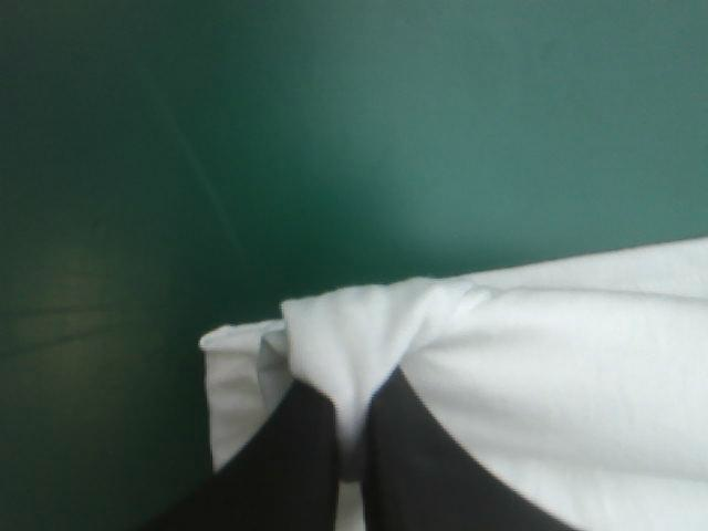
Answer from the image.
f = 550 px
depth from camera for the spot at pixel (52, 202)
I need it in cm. Roughly 17.0 centimetres.
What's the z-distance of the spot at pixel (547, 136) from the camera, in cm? Roughly 16.8 centimetres.
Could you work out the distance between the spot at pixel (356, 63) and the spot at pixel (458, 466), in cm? Roughly 12.6 centimetres.
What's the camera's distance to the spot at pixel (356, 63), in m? Roughly 0.167 metres.
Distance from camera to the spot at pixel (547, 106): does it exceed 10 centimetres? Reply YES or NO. YES.
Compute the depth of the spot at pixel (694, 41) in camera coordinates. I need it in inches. Roughly 6.6 inches.
